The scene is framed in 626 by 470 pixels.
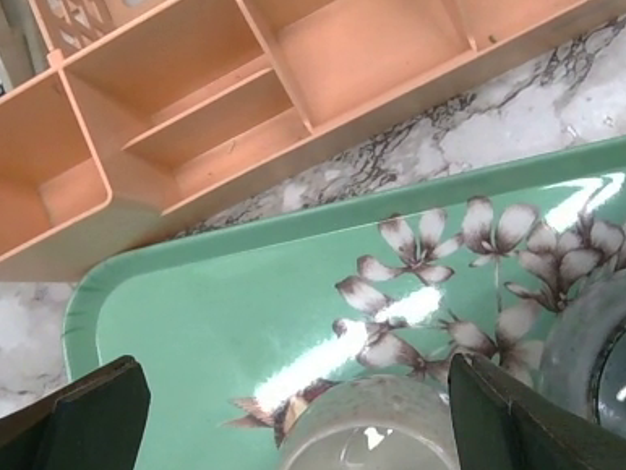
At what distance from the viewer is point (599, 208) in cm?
29.7

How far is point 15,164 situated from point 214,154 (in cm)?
10.1

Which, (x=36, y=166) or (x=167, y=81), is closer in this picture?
(x=167, y=81)

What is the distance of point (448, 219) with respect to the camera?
0.312 m

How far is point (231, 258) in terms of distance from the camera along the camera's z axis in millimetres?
336

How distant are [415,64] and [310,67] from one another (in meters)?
0.050

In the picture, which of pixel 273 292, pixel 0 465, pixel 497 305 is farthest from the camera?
pixel 273 292

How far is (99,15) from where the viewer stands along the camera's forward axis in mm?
350

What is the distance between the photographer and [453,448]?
8.77 inches

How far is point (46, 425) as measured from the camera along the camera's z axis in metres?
0.098

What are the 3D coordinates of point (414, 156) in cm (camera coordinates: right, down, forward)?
(5.1, -3.9, 32.3)

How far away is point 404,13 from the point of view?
1.001 feet

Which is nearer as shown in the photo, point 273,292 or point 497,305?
point 497,305

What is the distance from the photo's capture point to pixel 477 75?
302mm

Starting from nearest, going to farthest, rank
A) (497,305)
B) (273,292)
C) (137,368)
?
(137,368) < (497,305) < (273,292)

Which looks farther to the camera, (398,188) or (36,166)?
(36,166)

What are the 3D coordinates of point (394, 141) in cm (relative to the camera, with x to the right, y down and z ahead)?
(4.2, -4.7, 32.6)

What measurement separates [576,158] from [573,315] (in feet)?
0.280

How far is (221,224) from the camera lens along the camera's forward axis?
1.126 feet

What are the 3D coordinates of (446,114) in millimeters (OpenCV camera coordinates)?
(67, -60, 322)

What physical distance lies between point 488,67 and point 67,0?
20.4 centimetres

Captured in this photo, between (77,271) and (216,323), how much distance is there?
7.7 centimetres
